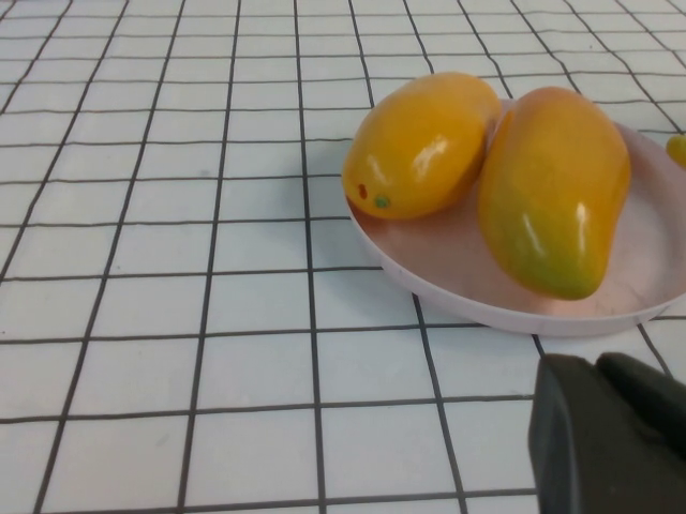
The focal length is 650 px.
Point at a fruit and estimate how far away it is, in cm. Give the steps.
Location: (555, 171)
Edges: (481, 171), (620, 210)
Apparent span = sqrt((620 - 481)^2 + (210 - 171)^2) = 144 px
Real span ≈ 6.2 cm
Depth = focal length * real span / apparent span = 650 * 6.2 / 144 = 28.0 cm
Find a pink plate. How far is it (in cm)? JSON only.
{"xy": [456, 275], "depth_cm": 30.9}
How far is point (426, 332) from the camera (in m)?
0.284
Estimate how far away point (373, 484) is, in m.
0.231
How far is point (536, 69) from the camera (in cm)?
47.4
